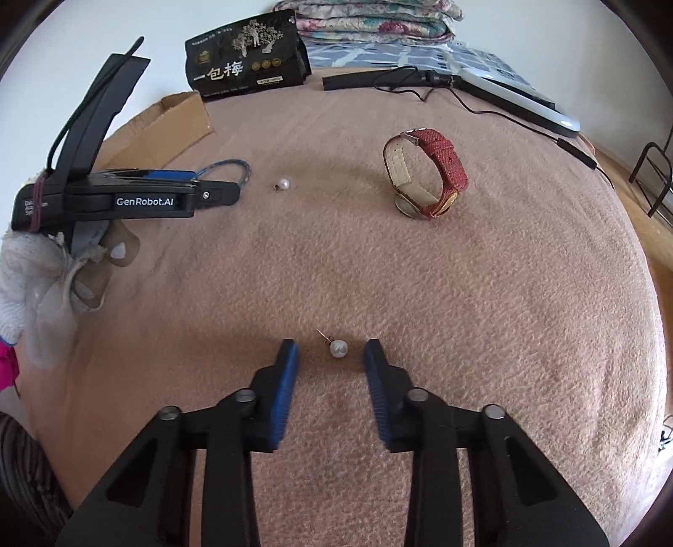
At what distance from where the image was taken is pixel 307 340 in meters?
0.127

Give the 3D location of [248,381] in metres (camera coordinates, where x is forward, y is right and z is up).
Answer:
(0.119, -0.041, -0.051)

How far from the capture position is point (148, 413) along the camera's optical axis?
11.1 cm

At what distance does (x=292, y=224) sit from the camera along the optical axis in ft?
0.552

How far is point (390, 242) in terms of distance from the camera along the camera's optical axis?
0.496ft

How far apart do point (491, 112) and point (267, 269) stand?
14.02 inches

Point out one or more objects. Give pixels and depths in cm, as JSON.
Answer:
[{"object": "red-strapped watch", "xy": [427, 172], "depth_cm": 18.3}, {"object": "pearl earring", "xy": [337, 348], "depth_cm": 12.0}]

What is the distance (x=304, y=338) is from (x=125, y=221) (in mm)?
238

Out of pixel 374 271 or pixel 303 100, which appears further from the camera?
pixel 303 100

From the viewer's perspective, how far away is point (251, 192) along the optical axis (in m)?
0.193

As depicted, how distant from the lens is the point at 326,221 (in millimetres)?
166

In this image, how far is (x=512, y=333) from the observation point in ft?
0.372

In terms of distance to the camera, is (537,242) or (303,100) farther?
(303,100)

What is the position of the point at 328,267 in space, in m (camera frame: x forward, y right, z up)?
(0.147, -0.001, 0.007)

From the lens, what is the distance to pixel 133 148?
20.1cm

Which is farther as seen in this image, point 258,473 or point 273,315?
point 273,315

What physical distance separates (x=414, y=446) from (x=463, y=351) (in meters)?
0.066

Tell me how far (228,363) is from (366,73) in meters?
0.414
